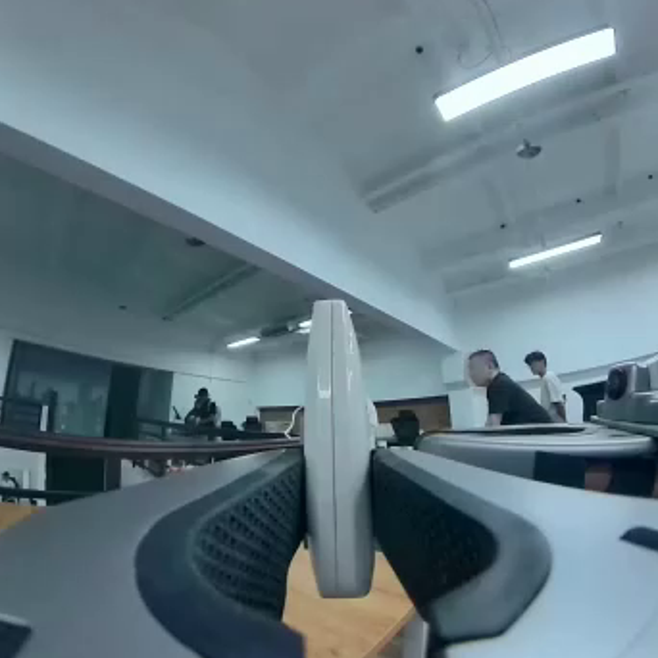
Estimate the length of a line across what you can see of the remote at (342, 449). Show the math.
Actual span: about 2.4 cm
Edge pixels: (304, 449), (372, 449)
Span in the image = 372 - 304 = 68 px
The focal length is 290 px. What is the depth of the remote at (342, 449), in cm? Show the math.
Distance = focal length * actual span / span in the image = 290 * 2.4 / 68 = 10.2 cm
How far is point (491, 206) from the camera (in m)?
3.747
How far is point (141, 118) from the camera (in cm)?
136.7
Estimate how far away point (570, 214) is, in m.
3.734
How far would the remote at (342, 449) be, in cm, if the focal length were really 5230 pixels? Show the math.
Distance = focal length * actual span / span in the image = 5230 * 2.4 / 68 = 184.6 cm
